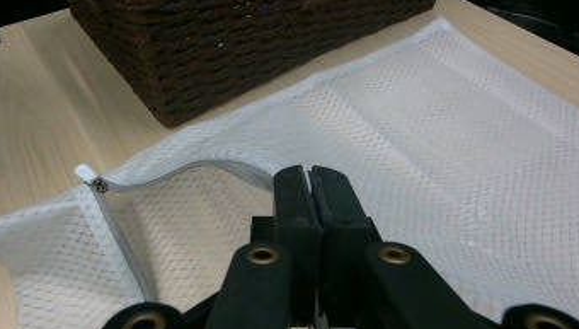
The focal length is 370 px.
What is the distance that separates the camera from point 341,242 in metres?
0.081

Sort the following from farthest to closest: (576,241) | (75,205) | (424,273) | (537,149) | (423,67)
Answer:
(423,67) → (537,149) → (576,241) → (75,205) → (424,273)

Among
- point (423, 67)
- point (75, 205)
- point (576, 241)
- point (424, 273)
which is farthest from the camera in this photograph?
point (423, 67)

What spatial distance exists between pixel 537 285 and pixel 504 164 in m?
0.105

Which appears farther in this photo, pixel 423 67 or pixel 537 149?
pixel 423 67

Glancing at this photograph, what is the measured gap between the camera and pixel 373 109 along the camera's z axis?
1.141ft

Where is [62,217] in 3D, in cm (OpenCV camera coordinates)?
(-14.7, 3.4, 23.2)

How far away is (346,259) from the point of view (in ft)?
0.266

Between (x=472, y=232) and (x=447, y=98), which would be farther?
(x=447, y=98)

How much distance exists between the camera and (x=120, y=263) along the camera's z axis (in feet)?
0.762

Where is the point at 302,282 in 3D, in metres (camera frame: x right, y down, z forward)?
(0.003, 0.027, 0.083)

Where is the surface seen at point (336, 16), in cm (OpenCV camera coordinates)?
(4.6, -14.8, 37.4)

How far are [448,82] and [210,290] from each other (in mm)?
304

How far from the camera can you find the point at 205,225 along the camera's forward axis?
26.7cm

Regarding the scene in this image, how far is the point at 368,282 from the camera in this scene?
71 millimetres

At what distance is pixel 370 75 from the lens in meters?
0.380

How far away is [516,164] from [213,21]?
273 mm

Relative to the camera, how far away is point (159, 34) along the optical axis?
0.267 m

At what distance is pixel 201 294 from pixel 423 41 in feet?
1.165

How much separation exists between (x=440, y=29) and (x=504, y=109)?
129mm

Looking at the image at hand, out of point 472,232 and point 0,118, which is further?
point 0,118

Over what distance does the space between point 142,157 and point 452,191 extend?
0.808 ft

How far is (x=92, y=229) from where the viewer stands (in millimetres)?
233
